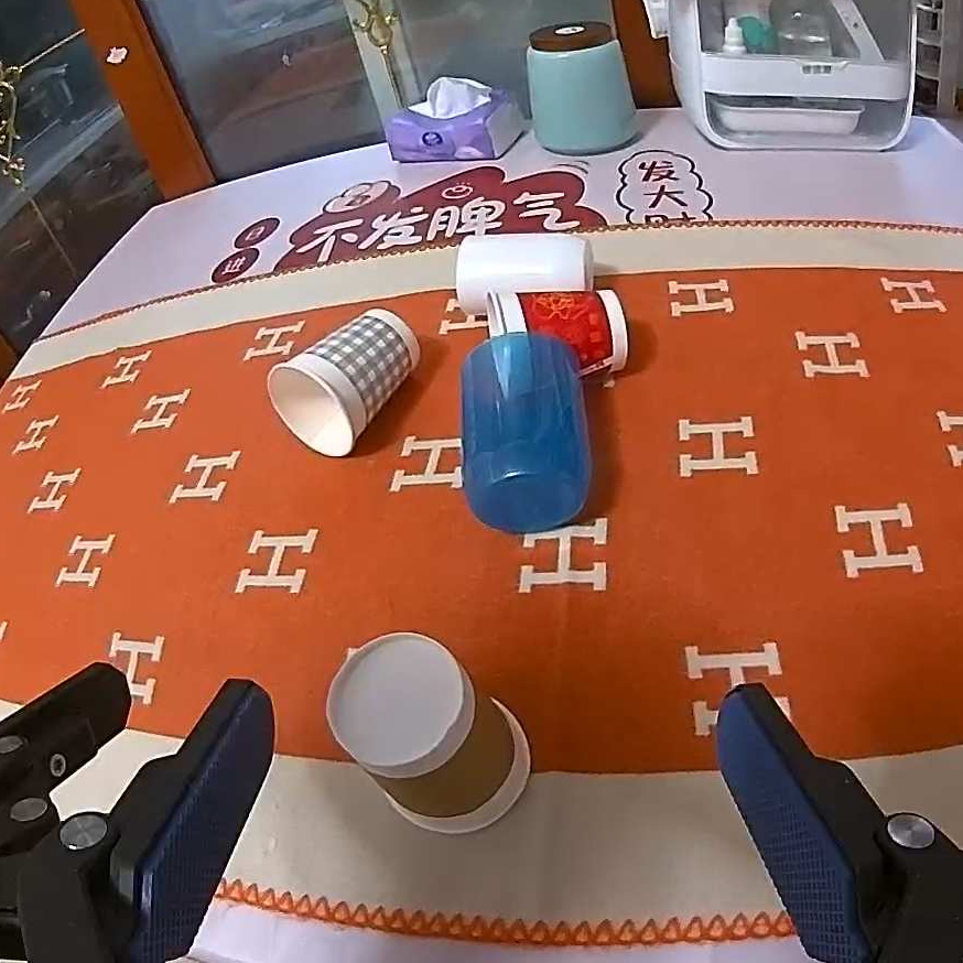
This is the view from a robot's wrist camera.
Need to know how long the checked paper cup near x=345, y=389 is before moving on.
Options: 291 millimeters | 177 millimeters | 476 millimeters | 108 millimeters
108 millimeters
Between the purple tissue box and the white appliance, what's closest to the camera?
Options: the white appliance | the purple tissue box
the white appliance
I need to know which is nearer the camera, the checked paper cup near x=345, y=389 or the brown paper cup near x=437, y=744.
Options: the brown paper cup | the checked paper cup
the brown paper cup
Depth reading at the white cup near x=521, y=267?
Options: 54 millimeters | 226 millimeters | 462 millimeters | 111 millimeters
462 millimeters
Can you tell me which is farther away, the teal canister or the orange cloth?
Options: the orange cloth | the teal canister
the teal canister
the checked paper cup near x=345, y=389 how wide
Options: 13 millimeters | 62 millimeters | 29 millimeters | 6 millimeters
62 millimeters
What is the depth value of the red cup near x=563, y=323?
Options: 189 millimeters | 861 millimeters | 404 millimeters
404 millimeters
